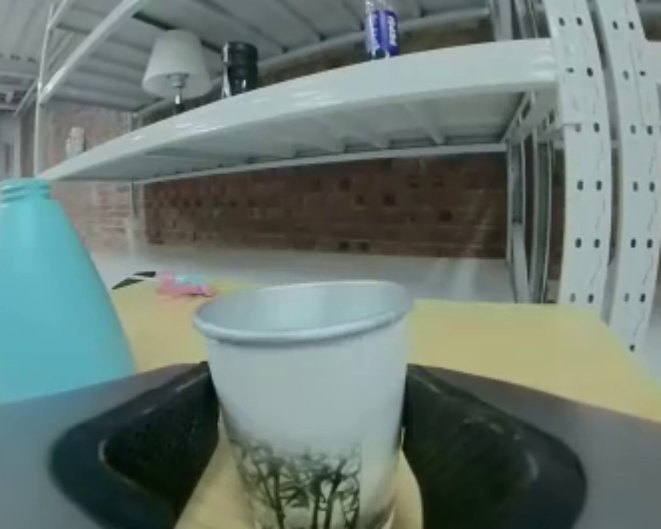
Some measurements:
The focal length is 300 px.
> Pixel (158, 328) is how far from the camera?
283 millimeters
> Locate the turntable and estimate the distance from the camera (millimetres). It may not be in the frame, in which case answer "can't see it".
can't see it
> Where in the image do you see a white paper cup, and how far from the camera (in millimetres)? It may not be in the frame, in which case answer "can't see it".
(302, 414), 73 millimeters
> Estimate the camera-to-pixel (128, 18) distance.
575 millimeters
